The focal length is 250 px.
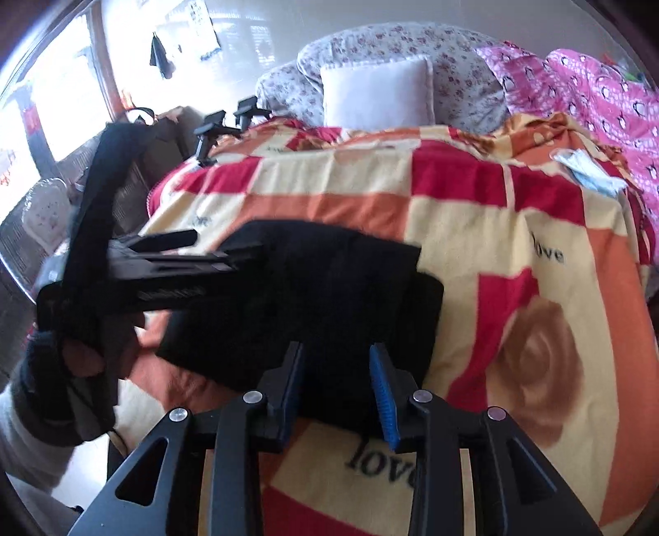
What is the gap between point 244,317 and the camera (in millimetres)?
171

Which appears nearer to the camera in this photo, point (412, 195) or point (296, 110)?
point (412, 195)

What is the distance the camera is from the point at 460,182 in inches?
10.25

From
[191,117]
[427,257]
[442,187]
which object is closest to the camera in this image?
[427,257]

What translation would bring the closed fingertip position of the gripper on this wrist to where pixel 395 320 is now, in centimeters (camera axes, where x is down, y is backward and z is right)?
(-1.5, -1.7, 3.5)

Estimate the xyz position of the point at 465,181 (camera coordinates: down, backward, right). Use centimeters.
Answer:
(-12.3, -25.8, 15.7)

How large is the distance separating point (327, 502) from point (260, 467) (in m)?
0.050

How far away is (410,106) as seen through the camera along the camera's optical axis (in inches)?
23.96

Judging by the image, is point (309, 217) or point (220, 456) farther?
point (309, 217)

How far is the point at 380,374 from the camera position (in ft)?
0.305

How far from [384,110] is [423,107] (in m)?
0.127

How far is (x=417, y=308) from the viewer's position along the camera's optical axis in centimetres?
16.5

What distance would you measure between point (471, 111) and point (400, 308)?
2.842ft

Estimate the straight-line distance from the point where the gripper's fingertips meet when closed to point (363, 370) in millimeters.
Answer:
22

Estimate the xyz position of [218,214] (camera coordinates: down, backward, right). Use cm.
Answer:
(-11.1, -36.5, -18.4)

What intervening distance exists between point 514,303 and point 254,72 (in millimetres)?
1609

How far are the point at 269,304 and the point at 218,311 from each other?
4.1cm

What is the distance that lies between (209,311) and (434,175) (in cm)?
28.3

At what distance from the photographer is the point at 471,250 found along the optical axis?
0.227m

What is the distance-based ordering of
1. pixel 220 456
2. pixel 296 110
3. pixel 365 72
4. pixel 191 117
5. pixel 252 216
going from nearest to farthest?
pixel 220 456
pixel 252 216
pixel 365 72
pixel 296 110
pixel 191 117

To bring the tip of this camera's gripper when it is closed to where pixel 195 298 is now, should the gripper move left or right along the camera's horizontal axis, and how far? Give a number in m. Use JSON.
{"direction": "left", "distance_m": 0.068}

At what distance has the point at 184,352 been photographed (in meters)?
0.169

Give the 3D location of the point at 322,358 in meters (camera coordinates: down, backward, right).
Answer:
(0.044, -0.145, -0.007)

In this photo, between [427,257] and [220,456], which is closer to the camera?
[220,456]

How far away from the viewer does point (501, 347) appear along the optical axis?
0.489 ft

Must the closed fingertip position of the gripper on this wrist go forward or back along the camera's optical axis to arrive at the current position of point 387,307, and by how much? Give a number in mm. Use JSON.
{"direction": "forward", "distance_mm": 20}

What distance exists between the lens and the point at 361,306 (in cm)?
15.3
